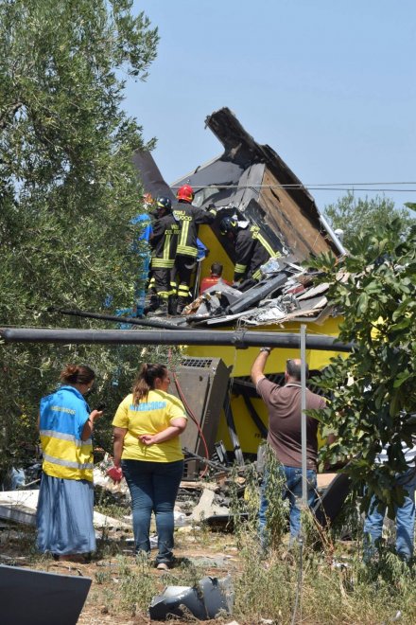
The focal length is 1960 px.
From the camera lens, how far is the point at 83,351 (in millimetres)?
17717

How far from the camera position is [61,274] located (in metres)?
15.2

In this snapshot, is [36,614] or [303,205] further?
[303,205]

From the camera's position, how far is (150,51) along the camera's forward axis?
1659 centimetres

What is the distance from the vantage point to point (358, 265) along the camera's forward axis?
35.5 feet

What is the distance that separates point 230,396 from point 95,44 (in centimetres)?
1034

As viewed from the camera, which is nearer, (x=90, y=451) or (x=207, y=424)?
(x=90, y=451)

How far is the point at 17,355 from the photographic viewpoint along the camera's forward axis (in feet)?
49.8

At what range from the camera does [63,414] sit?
15.8 meters

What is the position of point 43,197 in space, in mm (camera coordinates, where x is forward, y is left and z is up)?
(15780, 1319, 924)

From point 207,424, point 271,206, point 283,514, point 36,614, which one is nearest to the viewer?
point 36,614

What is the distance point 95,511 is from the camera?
20.1m

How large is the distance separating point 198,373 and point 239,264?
6.82 meters

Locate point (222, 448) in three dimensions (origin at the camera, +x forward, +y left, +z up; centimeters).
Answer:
(2416, -18, -167)

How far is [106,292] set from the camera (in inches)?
633

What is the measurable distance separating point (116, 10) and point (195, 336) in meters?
2.93

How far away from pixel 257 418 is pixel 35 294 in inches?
443

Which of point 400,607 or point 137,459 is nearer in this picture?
point 400,607

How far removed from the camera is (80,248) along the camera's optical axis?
1515 cm

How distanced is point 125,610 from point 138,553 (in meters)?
2.44

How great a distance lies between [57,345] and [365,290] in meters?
6.32

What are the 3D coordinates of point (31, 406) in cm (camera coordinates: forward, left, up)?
(1654, 149, -79)

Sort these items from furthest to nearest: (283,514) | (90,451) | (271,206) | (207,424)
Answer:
(271,206), (207,424), (90,451), (283,514)
